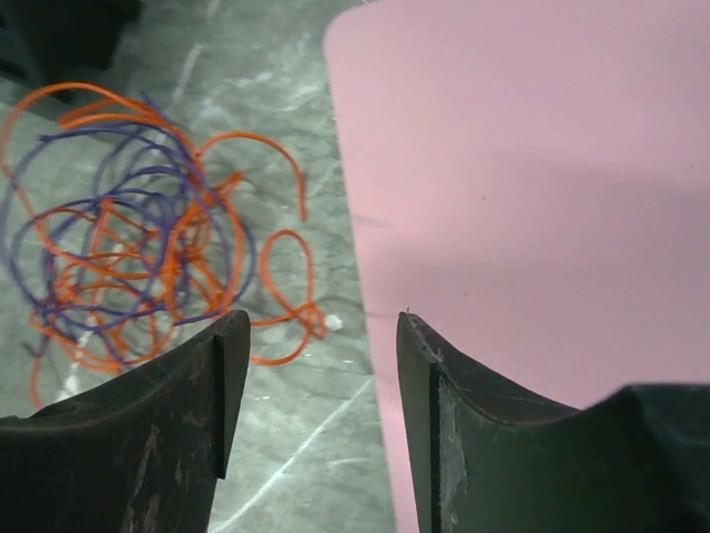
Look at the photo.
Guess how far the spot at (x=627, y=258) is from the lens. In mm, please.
Depth: 174 mm.
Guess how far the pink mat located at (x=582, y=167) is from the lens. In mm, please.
Depth: 179 mm.
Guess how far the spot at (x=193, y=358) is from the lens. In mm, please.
Depth: 100 mm.
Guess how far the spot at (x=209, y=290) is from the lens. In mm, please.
Depth: 219 mm.
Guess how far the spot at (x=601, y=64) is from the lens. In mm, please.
Depth: 180 mm.
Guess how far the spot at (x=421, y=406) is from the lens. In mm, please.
Depth: 98 mm.
